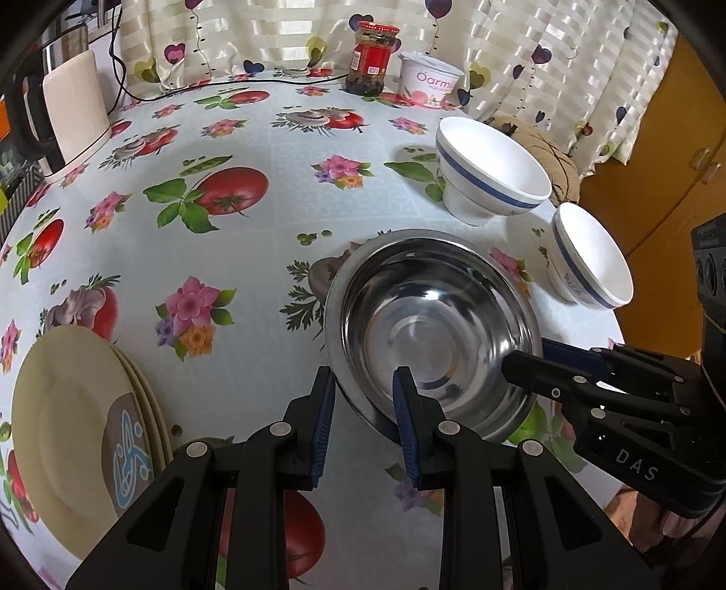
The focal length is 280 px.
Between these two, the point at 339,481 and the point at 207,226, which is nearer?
the point at 339,481

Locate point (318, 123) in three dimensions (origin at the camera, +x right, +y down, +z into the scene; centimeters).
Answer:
(-5.1, -22.0, 28.6)

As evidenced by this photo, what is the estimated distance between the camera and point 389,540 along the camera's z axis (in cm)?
11.2

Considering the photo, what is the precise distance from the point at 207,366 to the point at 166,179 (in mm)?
200

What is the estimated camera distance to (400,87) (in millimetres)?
375

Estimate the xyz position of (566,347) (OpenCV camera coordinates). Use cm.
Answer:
(12.4, 2.6, 13.3)

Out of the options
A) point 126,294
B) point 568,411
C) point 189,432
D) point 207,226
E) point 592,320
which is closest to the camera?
point 568,411

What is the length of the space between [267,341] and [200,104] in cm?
41.1

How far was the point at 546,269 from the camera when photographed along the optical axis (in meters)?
0.23

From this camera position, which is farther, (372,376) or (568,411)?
(372,376)

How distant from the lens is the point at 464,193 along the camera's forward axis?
0.635 feet

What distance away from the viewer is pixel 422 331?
164 mm

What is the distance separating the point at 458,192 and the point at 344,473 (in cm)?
21.3

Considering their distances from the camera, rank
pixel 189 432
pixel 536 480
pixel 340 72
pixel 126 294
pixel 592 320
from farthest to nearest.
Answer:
pixel 340 72 → pixel 592 320 → pixel 126 294 → pixel 189 432 → pixel 536 480

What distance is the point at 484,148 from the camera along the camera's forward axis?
8.74 inches

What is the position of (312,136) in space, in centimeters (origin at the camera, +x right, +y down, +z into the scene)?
(-5.4, -18.6, 26.7)

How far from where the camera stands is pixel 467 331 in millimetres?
166

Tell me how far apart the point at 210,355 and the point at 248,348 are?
0.02 m

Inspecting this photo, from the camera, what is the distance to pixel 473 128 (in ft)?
0.70

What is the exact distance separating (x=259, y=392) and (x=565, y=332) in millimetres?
250

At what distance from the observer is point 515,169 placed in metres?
0.22

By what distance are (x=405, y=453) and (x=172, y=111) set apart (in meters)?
0.51

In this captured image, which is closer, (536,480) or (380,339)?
(536,480)
